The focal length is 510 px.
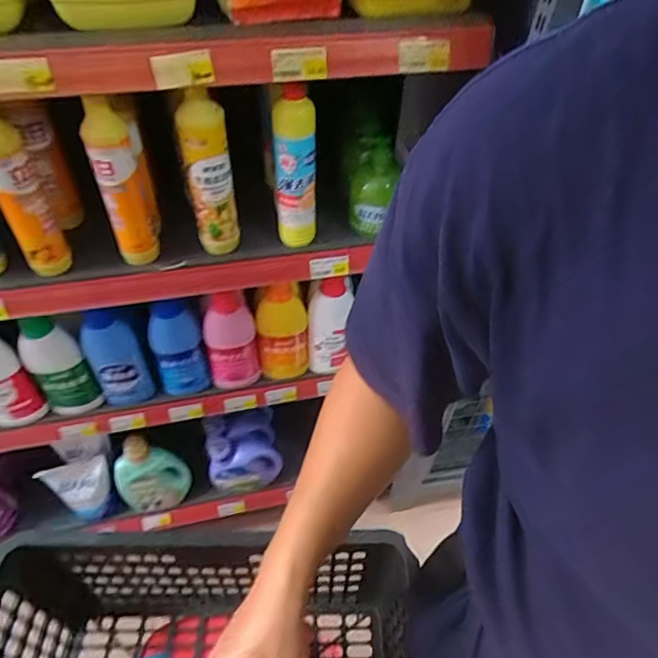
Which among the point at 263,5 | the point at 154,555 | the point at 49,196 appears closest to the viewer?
the point at 263,5

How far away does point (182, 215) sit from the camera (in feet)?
2.888

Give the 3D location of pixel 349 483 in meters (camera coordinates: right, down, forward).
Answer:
(0.017, 0.128, 0.426)

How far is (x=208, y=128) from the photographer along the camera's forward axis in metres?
0.643

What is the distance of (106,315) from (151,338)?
95 millimetres

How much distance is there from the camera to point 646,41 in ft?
0.738

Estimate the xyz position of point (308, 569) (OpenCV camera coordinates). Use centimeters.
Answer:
(-1.6, 18.8, 40.2)

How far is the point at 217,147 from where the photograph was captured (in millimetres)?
675

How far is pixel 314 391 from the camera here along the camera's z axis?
3.545 ft

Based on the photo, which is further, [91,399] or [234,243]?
[91,399]

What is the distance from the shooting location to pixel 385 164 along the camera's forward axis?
759 mm

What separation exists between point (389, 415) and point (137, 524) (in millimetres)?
1001

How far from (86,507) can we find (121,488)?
94mm

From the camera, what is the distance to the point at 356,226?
2.667 feet

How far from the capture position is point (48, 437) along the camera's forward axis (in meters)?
0.992

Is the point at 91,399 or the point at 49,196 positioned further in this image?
the point at 91,399

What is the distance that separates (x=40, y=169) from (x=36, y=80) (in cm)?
22.2

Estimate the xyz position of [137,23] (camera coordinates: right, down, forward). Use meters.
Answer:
(-0.210, -0.336, 0.564)

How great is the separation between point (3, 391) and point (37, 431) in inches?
4.90

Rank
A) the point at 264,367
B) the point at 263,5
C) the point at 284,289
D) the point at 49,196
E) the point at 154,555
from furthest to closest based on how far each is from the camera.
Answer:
the point at 264,367 > the point at 284,289 > the point at 49,196 > the point at 154,555 > the point at 263,5

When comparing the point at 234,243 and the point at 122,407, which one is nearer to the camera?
the point at 234,243

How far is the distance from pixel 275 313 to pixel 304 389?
0.683 feet

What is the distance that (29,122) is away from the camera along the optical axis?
2.268ft
